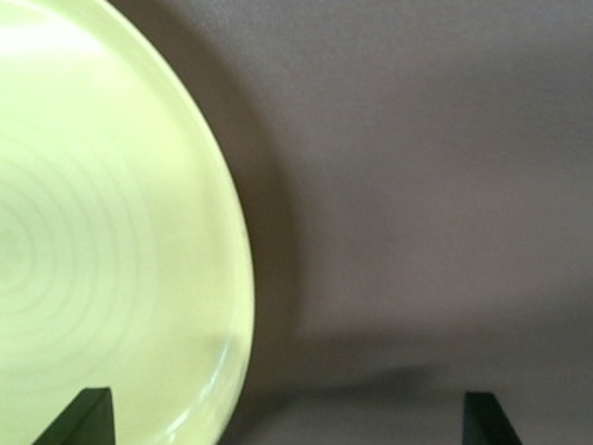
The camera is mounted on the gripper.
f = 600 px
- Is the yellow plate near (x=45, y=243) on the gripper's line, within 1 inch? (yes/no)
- No
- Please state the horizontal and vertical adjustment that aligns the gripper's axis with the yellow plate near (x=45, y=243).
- Left: 7.5 cm, up: 4.3 cm
